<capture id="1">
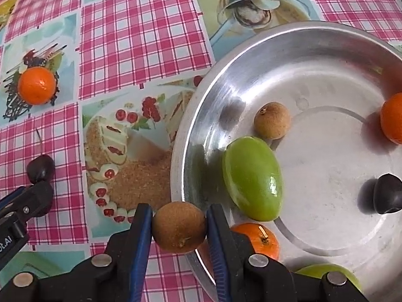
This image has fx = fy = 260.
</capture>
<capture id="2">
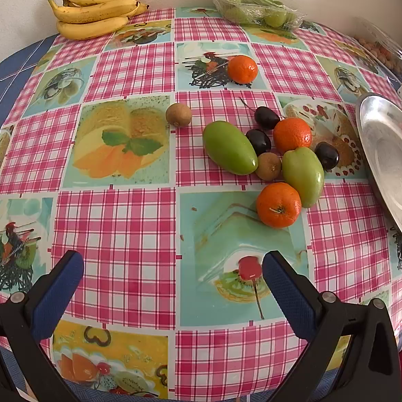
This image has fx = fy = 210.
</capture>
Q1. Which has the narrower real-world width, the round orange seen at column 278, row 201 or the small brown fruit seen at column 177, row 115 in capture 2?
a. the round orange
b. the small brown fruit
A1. b. the small brown fruit

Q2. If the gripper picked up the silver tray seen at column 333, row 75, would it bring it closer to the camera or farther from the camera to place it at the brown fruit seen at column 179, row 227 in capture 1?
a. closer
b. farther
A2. a. closer

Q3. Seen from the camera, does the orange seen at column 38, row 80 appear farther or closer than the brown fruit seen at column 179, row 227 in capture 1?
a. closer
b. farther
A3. b. farther

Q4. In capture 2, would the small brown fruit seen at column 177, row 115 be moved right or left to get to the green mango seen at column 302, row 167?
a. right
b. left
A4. a. right

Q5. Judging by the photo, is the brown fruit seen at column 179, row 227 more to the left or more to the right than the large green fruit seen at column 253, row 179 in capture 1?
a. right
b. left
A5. b. left

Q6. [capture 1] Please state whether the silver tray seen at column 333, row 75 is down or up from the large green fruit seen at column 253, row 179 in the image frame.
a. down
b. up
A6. b. up

